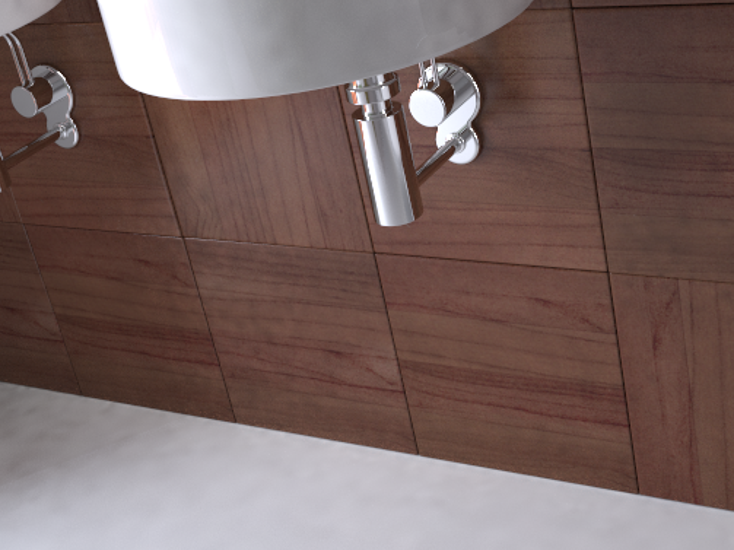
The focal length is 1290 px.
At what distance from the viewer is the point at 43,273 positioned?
6.63 ft

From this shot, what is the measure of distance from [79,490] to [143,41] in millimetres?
959

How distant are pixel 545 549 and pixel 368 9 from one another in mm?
794

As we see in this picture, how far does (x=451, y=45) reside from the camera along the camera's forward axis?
108 cm

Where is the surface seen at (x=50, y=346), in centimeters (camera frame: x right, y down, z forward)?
(-51, 11, 210)

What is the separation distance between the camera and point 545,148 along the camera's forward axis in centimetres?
144

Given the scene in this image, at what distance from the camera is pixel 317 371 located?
5.95ft

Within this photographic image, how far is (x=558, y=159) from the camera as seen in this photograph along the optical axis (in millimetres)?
1443

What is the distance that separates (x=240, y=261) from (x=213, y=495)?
1.07 feet

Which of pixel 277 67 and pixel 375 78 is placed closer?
pixel 277 67

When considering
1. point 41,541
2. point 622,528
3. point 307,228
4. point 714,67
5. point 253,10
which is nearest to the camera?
point 253,10

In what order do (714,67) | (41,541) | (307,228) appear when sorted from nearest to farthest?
1. (714,67)
2. (307,228)
3. (41,541)

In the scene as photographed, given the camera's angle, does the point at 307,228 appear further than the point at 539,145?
Yes

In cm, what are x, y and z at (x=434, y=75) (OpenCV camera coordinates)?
(7, -22, 142)

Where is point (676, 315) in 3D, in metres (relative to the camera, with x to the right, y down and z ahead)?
(0.35, 0.05, 1.47)

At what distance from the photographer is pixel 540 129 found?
143 cm

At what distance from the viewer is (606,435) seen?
1.61 meters

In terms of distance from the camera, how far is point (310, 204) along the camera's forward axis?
1666 mm

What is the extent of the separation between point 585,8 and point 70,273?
979 mm

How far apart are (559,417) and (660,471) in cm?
14

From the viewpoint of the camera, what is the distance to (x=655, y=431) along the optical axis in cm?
156

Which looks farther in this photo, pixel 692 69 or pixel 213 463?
pixel 213 463

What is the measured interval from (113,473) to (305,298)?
0.42 metres
